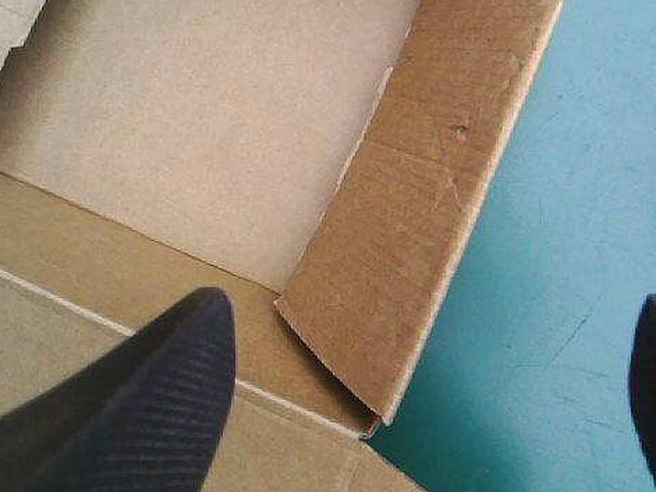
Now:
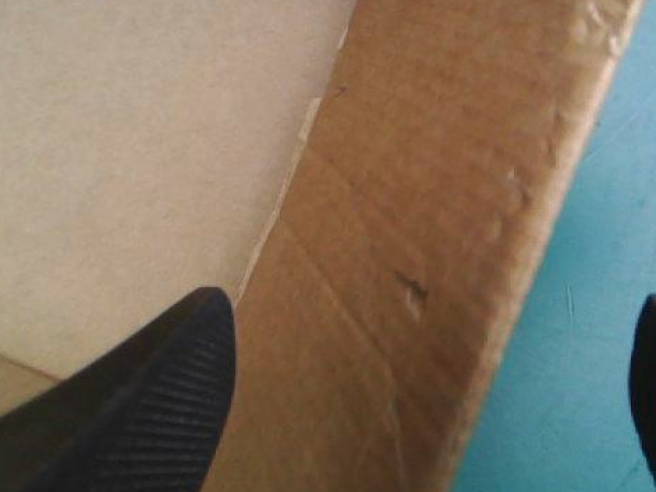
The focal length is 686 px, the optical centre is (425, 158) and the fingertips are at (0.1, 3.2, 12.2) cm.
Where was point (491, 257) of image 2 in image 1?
[504, 94]
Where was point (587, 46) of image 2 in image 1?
out of view
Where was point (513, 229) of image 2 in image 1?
[515, 80]
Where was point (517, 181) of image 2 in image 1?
[517, 60]
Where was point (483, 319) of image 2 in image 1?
[500, 121]
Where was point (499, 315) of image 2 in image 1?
[507, 118]
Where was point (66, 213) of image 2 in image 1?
[210, 147]
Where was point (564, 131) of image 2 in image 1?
[539, 34]
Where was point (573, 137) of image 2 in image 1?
[543, 35]
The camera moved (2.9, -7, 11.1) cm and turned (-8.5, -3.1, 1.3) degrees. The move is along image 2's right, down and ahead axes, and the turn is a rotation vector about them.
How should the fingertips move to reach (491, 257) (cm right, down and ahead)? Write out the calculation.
In image 1: (504, 94)
Lens distortion: small
With the camera's turn undone = (504, 94) rotated by (8.5, 3.1, -1.3) degrees = (542, -14)
Shift in y = -14 − 257 = -271 px
Pixels from centre = -14 − 158 = -172 px
Depth = (focal length × move down − pixels from centre × move ahead) ÷ shift = (686 × (-7) − (-172) × 11.1) ÷ (-271) = (-4802 − (-1909.2)) ÷ (-271) = -2892.8 ÷ (-271) = 10.7 cm
Right of the camera = (x − centre x) × depth ÷ focal length = (491 − 425) × 10.7 ÷ 686 = 1.0 cm
Down from the camera = (y − centre y) × depth ÷ focal length = (257 − 158) × 10.7 ÷ 686 = 1.5 cm
Offset = (right, down, depth) − fingertips = (1.0, 1.5, 10.7) − (0.1, 3.2, 12.2) = (0.9, -1.7, -1.5) cm
If I closed now, would that point be between the fingertips? no
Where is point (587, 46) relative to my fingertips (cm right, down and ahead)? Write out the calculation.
In image 1: out of view, so can't triangulate
Depth ≈ 10.5 cm
Right of the camera = (x − centre x) × depth ÷ focal length = (587 − 425) × 10.5 ÷ 686 = 2.5 cm
Down from the camera = (y − centre y) × depth ÷ focal length = (46 − 158) × 10.5 ÷ 686 = -1.7 cm
Offset = (right, down, depth) − fingertips = (2.5, -1.7, 10.5) − (0.1, 3.2, 12.2) = (2.4, -4.9, -1.7) cm
If I closed now, would that point be between the fingertips? no
